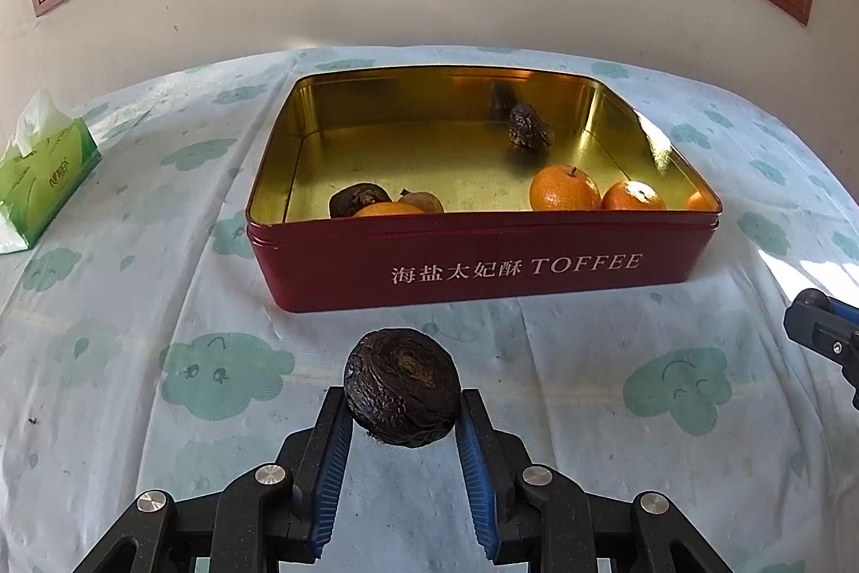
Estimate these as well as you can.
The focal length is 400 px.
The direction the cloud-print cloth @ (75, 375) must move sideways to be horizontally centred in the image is right.
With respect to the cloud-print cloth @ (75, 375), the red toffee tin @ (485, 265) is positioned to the right in the frame.
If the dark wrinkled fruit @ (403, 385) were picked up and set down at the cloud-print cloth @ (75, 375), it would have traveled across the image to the left.
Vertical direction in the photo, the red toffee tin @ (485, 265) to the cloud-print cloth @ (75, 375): down.
